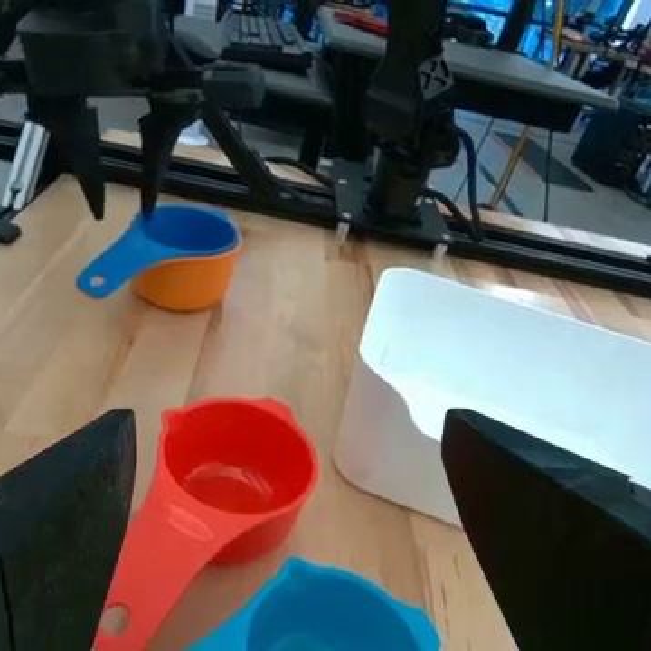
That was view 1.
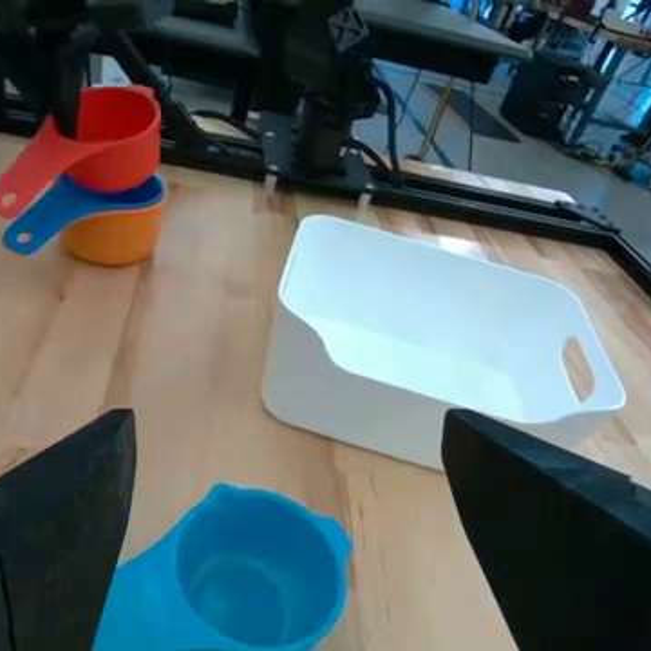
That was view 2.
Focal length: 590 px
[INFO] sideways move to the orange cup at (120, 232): 105 millimeters to the left
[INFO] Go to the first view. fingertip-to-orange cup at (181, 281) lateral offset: 58 millimeters to the left
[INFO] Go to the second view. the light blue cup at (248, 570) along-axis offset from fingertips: 120 millimeters
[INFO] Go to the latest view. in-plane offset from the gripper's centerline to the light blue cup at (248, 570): 9 millimeters to the left, then 146 millimeters down
